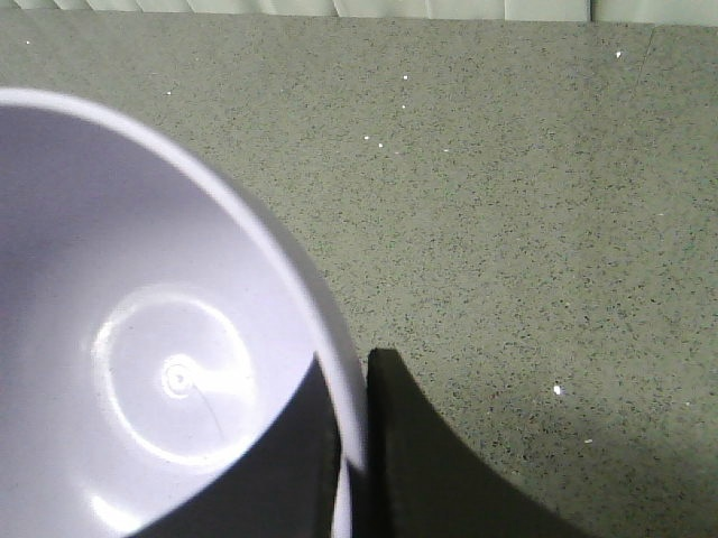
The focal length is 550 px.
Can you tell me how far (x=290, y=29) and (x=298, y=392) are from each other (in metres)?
0.755

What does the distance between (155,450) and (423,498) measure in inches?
4.75

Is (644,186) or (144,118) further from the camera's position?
(144,118)

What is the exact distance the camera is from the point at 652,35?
565 millimetres

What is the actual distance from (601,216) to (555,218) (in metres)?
0.036

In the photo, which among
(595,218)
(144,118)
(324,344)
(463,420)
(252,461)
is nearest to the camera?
(252,461)

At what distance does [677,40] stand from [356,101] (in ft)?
1.092

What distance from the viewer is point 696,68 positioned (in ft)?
1.727

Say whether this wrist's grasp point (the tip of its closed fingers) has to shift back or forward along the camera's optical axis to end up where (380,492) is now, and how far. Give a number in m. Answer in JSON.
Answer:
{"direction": "back", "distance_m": 0.035}

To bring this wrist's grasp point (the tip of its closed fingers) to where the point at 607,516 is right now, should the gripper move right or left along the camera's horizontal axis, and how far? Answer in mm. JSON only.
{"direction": "right", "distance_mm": 157}

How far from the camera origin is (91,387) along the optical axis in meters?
0.165

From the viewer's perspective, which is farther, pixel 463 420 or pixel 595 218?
pixel 595 218

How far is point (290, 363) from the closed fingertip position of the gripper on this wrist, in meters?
0.029

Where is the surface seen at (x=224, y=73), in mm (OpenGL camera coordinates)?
(-179, 244, -762)

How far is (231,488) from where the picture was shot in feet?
0.224

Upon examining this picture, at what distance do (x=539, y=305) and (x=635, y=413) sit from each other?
104mm

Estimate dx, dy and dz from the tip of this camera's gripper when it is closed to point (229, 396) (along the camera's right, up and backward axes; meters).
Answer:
(-0.036, -0.010, -0.036)

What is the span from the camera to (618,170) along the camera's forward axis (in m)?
0.493

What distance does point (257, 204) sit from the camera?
4.16 inches

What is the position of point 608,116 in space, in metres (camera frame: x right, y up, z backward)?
(0.237, 0.129, -0.528)

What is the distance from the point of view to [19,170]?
130 mm

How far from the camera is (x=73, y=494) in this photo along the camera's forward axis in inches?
6.13

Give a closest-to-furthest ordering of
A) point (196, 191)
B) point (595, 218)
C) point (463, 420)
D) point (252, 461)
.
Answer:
1. point (252, 461)
2. point (196, 191)
3. point (463, 420)
4. point (595, 218)

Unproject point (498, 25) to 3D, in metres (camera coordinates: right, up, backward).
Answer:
(0.164, 0.262, -0.645)

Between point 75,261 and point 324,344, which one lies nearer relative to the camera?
point 324,344

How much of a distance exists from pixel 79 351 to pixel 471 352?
0.333m

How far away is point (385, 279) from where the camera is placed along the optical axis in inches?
19.96
